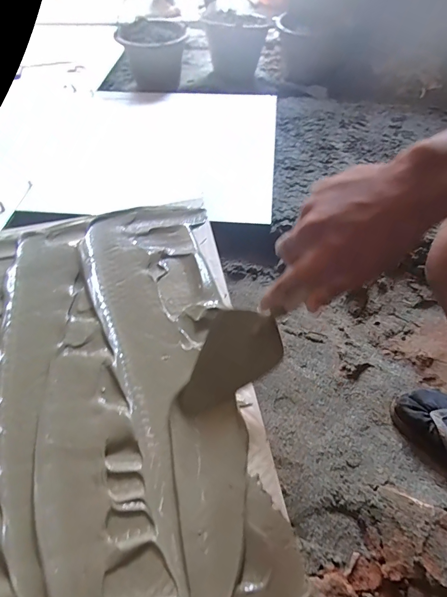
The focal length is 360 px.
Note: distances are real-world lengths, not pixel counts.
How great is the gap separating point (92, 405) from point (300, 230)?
1.009ft

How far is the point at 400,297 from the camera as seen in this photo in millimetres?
735

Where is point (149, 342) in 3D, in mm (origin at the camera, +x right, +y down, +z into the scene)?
(-96, 57, 466)

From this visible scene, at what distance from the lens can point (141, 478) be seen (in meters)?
0.371

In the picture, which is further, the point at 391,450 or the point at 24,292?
the point at 391,450

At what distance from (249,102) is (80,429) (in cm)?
109.3

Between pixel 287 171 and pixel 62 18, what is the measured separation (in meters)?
1.592

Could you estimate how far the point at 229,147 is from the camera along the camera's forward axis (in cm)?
120.8

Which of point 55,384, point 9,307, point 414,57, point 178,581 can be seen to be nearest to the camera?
point 178,581

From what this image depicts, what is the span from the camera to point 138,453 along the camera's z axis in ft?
1.261

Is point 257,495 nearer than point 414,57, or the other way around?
point 257,495

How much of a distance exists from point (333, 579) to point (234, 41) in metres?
1.364

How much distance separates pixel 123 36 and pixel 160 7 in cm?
62.8

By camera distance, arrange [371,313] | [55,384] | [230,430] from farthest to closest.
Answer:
[371,313] → [55,384] → [230,430]

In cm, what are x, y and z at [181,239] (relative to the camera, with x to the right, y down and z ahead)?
(-6.8, -9.6, 57.9)

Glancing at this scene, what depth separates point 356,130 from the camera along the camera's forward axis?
0.996m

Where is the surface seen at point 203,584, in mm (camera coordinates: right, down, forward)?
(-17, 250, 313)

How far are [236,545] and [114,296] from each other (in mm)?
339

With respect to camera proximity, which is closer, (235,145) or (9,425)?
(9,425)

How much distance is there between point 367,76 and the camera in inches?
50.58

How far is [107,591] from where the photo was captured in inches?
12.41

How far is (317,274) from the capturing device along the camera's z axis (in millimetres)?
311

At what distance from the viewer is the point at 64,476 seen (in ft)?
1.216
